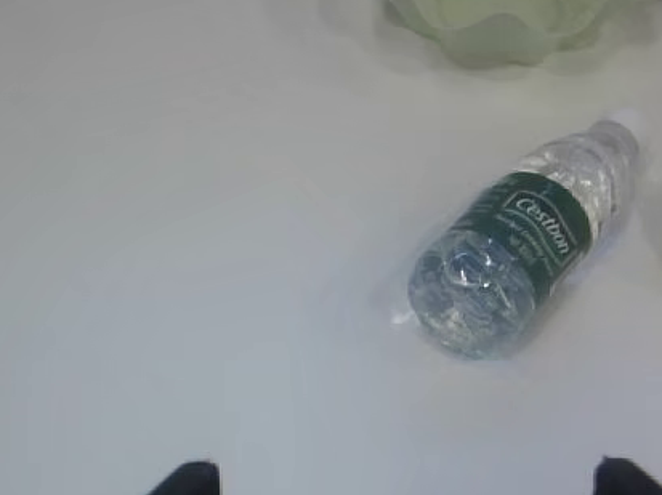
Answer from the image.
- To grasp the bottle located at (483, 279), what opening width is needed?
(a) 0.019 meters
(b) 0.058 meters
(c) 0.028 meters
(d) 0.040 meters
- (b)
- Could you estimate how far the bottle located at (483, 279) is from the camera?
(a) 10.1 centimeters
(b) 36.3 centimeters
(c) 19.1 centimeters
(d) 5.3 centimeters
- (b)
